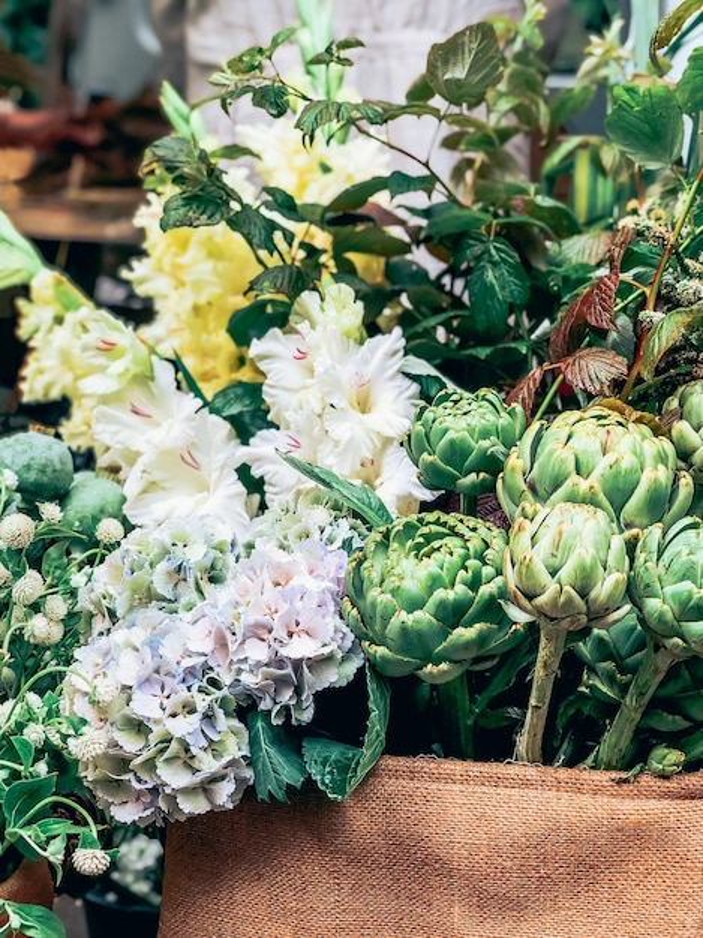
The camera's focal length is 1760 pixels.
Weighing the white gladiolus flower seen at [191, 480] against the reddish leaf seen at [591, 304] for camera distance, the nearer is the reddish leaf.
The actual length of the artichoke head seen at [597, 469] is close to 10.9 cm.
Measured across, the white gladiolus flower seen at [191, 480] comes to 9.5 cm.
Measured point to point, the broad green leaf seen at [347, 757] and the artichoke head seen at [597, 469] are 25.7 cm apart.
The distance of the artichoke stem seen at [540, 694] from the reddish leaf seen at [591, 304] is about 26.5 cm.
From the lens, the broad green leaf seen at [347, 757] is about 112.5 cm away.
At full length, the reddish leaf seen at [591, 304] measures close to 9.9 cm.
